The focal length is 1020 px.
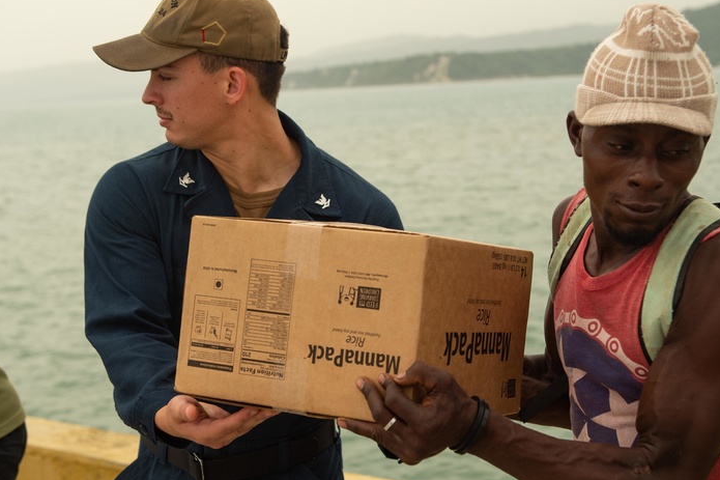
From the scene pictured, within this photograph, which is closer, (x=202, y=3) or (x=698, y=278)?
(x=698, y=278)

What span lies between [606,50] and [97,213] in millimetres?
1299

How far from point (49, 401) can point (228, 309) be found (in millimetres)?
12442

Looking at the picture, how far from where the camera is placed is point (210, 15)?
258 cm

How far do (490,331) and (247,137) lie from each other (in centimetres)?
88

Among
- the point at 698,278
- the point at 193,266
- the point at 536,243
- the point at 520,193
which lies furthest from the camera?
the point at 520,193

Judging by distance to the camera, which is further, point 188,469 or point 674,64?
point 188,469

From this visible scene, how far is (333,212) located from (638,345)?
1005 millimetres

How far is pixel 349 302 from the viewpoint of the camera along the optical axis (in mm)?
2058

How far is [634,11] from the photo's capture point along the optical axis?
198cm

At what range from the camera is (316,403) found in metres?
2.05

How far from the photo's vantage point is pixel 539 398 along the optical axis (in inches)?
91.9

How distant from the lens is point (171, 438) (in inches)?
94.0

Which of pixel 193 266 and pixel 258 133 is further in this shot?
pixel 258 133

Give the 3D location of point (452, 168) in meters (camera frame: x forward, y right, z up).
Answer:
(41.87, 3.80, 2.94)

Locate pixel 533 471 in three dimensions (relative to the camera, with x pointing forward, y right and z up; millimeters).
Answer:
(1847, 318, -425)

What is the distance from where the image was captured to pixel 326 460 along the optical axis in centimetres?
268

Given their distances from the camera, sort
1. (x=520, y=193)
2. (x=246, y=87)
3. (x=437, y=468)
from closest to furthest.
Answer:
(x=246, y=87) < (x=437, y=468) < (x=520, y=193)

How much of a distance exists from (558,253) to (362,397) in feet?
1.96

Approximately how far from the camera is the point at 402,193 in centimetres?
3332

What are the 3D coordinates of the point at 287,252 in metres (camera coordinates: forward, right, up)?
(2.12, -0.15, -0.03)

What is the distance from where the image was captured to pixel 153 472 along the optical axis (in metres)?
2.61

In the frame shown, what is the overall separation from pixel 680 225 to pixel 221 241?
941mm
